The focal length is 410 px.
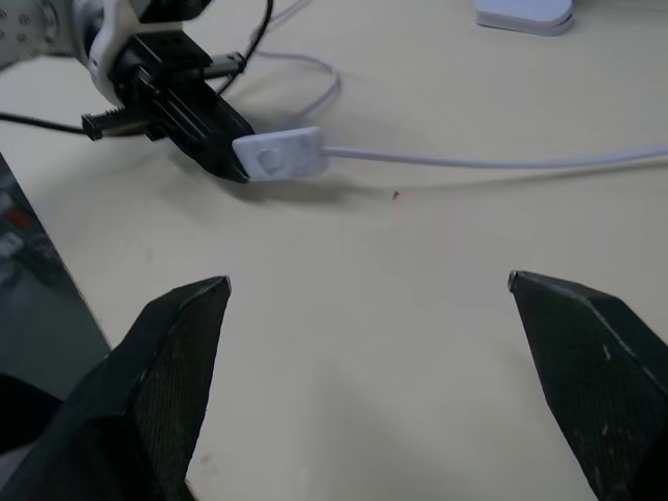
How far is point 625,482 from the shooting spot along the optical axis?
62 mm

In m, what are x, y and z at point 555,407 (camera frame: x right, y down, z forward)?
(0.045, 0.031, 0.081)

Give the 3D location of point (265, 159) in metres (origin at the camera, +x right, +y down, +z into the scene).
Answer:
(-0.034, -0.049, 0.221)

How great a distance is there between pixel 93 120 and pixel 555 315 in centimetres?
25.2

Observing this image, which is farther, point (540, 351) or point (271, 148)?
point (271, 148)

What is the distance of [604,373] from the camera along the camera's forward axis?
6.7cm

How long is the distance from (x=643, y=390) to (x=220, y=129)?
22.2 cm

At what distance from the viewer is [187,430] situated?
2.87 inches

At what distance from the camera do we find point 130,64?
23.7 cm

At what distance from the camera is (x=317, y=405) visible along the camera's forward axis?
0.165m

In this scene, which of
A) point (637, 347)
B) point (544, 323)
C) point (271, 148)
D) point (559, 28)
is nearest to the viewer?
point (637, 347)

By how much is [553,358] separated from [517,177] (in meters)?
0.157

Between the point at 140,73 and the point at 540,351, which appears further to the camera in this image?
the point at 140,73

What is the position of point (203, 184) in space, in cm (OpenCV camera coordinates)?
(-8.5, -4.5, 28.0)

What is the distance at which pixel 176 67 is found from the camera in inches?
9.27

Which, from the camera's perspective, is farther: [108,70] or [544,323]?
[108,70]

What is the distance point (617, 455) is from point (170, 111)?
0.247 meters

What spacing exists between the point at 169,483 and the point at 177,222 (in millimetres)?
218

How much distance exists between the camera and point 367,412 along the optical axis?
0.523 ft

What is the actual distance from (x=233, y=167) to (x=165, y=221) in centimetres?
7.0

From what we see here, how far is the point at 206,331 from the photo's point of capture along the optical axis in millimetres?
85

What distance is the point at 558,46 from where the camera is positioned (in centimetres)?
28.5

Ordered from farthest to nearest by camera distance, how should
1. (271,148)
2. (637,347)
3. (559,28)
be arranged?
(559,28), (271,148), (637,347)
